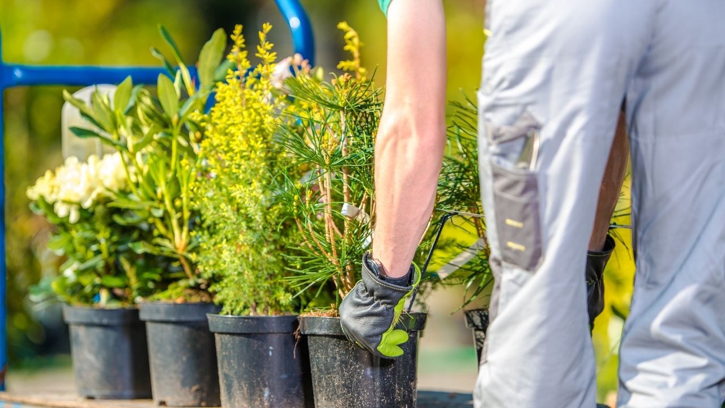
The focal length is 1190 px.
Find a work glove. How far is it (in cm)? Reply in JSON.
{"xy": [377, 310], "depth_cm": 197.8}
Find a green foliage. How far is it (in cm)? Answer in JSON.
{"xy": [243, 187], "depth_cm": 226.1}
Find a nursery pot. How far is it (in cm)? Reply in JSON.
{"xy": [360, 368], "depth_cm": 213.8}
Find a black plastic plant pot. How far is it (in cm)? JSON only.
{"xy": [261, 361], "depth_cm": 225.5}
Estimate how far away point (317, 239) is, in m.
2.219
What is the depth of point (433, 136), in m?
1.893
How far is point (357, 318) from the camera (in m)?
2.003
